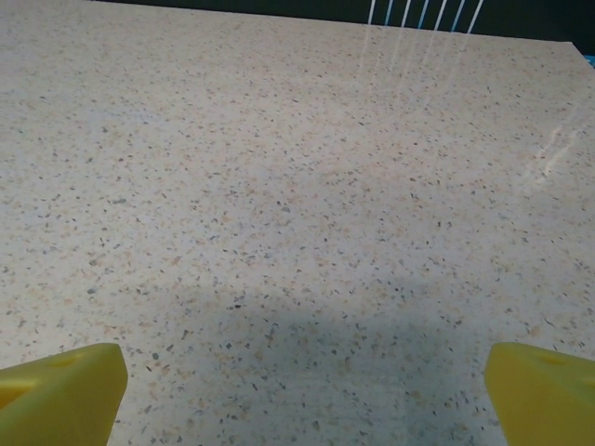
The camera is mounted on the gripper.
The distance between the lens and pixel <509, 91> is 12.9 inches.
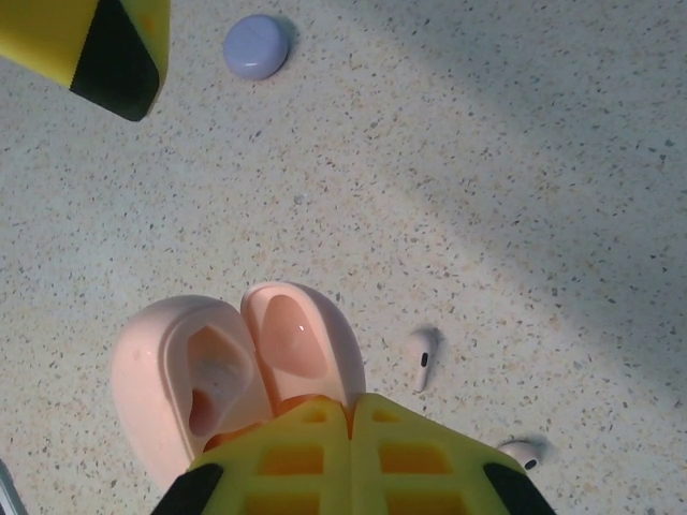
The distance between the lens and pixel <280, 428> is 2.9 inches.
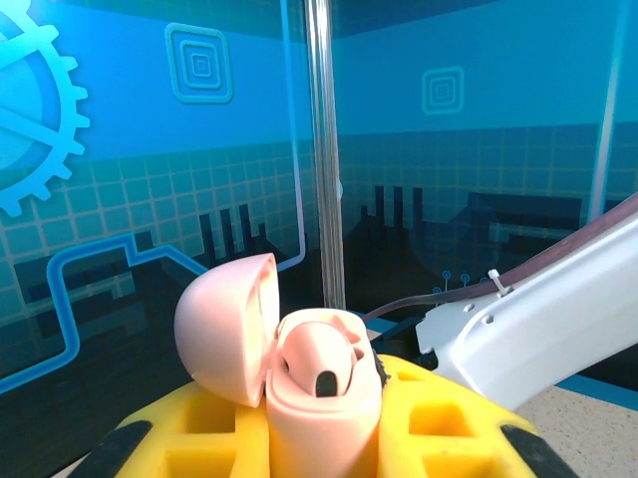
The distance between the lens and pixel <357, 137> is 32.1 inches.
